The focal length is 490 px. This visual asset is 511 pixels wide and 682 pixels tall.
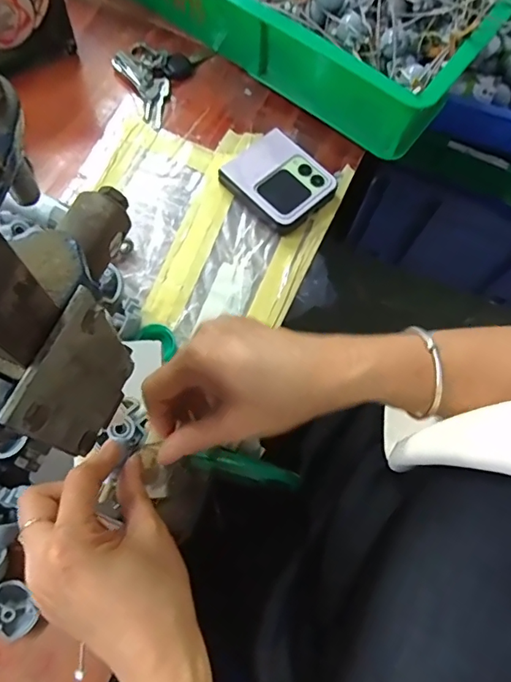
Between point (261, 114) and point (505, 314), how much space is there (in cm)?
97.4

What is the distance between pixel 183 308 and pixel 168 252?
0.186ft

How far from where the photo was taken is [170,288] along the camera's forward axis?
42.3cm

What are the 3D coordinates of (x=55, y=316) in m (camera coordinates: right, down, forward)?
(-0.066, -0.008, 0.161)

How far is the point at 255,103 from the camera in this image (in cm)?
50.9

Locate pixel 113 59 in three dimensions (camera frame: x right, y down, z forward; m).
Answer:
(-0.149, -0.295, 0.511)

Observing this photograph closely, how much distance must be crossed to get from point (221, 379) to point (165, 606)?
117mm

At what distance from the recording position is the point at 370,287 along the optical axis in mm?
1227

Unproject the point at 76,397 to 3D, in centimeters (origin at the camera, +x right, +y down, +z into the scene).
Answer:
(-7.2, 2.2, 19.5)

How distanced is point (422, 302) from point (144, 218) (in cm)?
94.6

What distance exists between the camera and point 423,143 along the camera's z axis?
0.781m

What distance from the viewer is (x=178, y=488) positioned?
1.107 feet

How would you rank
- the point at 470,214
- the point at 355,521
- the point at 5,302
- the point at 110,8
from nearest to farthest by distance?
the point at 5,302 < the point at 355,521 < the point at 110,8 < the point at 470,214

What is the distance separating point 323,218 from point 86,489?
12.70 inches

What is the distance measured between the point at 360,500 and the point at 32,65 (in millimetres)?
539

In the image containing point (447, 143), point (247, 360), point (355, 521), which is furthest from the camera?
point (447, 143)

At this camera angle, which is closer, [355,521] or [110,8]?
[355,521]

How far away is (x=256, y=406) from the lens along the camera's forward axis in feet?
0.870

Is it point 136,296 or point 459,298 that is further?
point 459,298

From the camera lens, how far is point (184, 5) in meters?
0.510

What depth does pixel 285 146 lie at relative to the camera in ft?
1.526

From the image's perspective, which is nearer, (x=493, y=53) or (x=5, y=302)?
(x=5, y=302)

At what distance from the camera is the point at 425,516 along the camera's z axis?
10.65 inches
